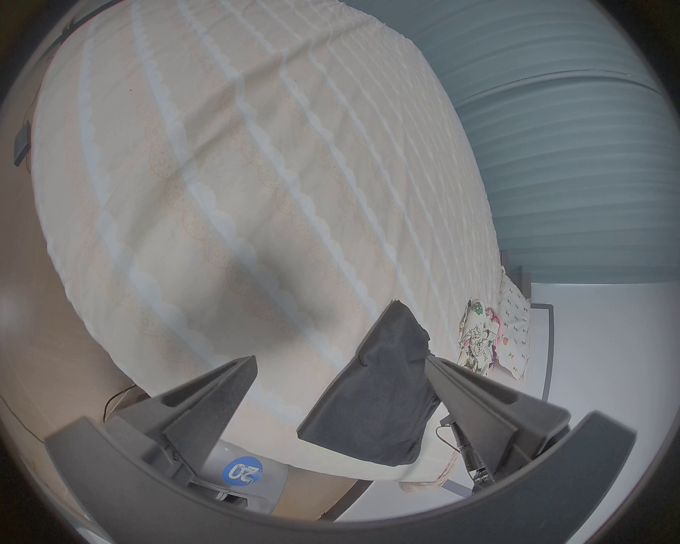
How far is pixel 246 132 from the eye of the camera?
0.442 ft

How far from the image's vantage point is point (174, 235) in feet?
0.346

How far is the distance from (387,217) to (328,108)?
0.173 metres

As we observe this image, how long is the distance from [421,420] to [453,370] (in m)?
0.417

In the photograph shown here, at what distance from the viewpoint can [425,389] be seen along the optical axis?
31.1 centimetres

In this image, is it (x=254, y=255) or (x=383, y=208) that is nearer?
(x=254, y=255)

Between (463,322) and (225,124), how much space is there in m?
0.639

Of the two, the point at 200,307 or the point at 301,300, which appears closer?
the point at 200,307

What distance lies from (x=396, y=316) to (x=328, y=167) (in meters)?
0.208

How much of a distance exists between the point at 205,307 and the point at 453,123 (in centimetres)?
106.0

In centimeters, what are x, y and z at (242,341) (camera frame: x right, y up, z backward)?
(-8.0, -5.7, -13.7)

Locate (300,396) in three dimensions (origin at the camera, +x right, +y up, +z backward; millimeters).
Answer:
(-39, -130, -167)

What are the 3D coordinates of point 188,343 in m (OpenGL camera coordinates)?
(-0.114, -0.054, -0.111)

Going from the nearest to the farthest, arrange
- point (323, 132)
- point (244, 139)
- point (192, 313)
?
1. point (192, 313)
2. point (244, 139)
3. point (323, 132)

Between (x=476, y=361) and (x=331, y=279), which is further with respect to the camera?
(x=476, y=361)

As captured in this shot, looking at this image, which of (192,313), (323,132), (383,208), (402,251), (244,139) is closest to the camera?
(192,313)

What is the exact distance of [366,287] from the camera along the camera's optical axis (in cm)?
22.7

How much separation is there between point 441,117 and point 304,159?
0.694 meters

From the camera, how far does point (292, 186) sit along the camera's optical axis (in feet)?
0.548

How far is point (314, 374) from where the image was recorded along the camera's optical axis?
0.586 ft

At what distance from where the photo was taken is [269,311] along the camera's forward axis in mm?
153

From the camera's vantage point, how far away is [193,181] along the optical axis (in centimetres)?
11.2

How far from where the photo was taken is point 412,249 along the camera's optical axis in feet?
0.963
